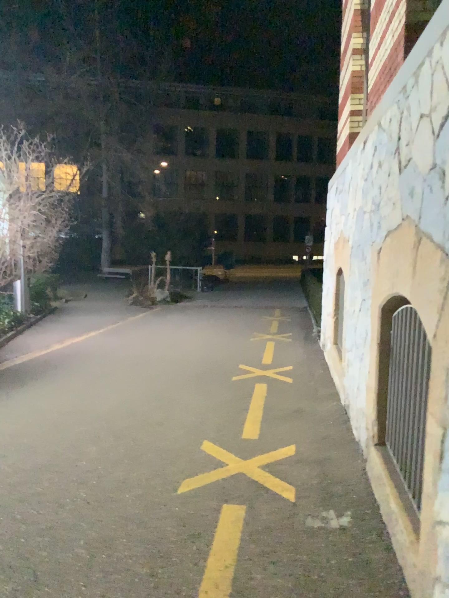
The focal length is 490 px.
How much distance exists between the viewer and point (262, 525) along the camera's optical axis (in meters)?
2.94

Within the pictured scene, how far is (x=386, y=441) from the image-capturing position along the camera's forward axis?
3.12 m

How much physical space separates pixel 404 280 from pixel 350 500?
1617 millimetres

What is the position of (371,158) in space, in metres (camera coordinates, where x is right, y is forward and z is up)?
(1.09, 3.65, 0.99)

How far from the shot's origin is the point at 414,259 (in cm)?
246

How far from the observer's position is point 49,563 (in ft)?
8.53

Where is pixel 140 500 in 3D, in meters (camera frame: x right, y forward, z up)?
(-0.55, 3.26, -1.37)

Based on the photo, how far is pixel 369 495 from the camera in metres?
3.34

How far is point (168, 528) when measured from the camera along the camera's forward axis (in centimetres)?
293

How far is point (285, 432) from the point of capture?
4461mm

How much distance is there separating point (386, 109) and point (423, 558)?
261 centimetres

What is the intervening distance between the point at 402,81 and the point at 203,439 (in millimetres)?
3180

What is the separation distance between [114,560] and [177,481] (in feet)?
3.11

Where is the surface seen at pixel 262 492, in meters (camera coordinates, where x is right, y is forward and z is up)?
(0.26, 3.34, -1.36)

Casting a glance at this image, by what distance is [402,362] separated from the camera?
2.73m

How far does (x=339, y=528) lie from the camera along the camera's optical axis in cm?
292
